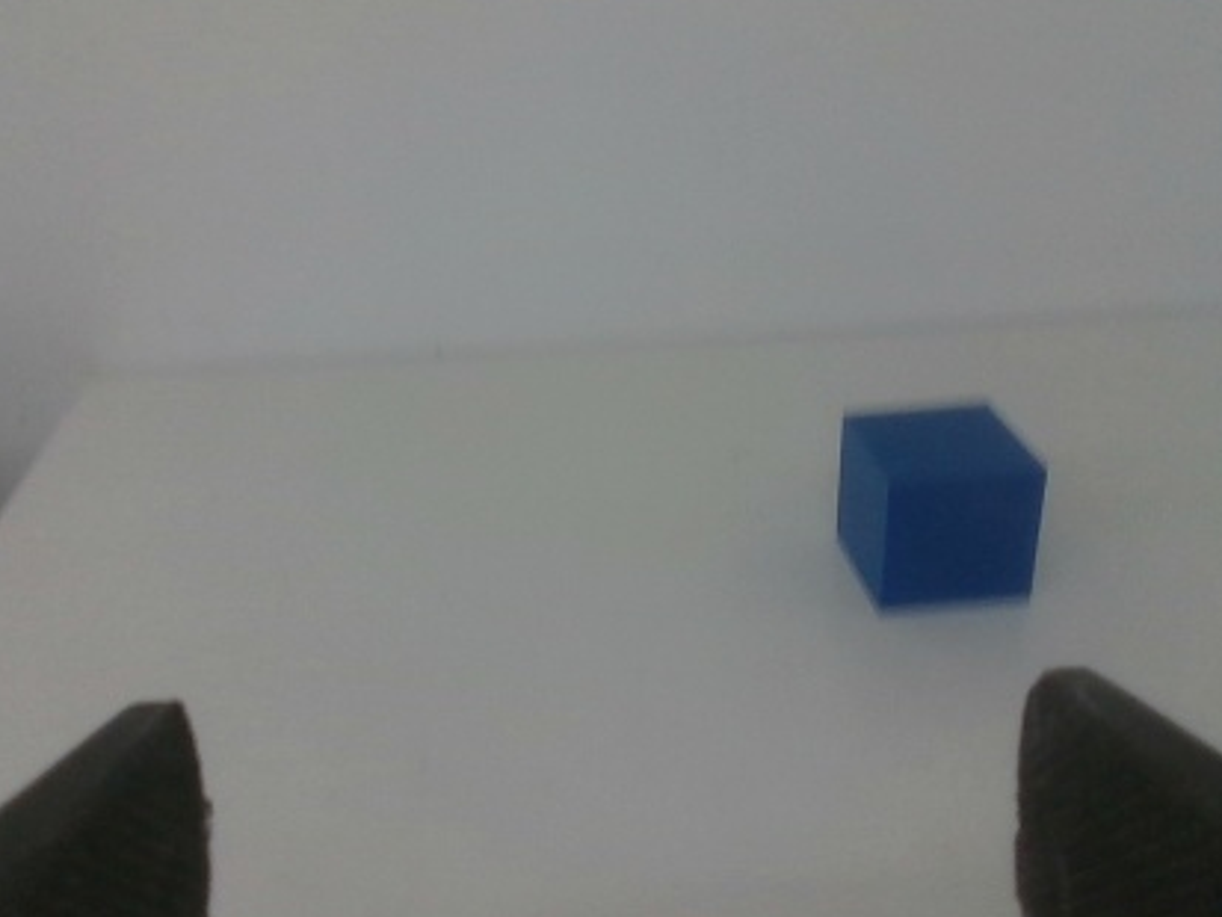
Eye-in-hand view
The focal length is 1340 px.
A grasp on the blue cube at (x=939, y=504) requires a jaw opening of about 6.7 centimetres.
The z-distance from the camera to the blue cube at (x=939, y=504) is 42.4 centimetres.
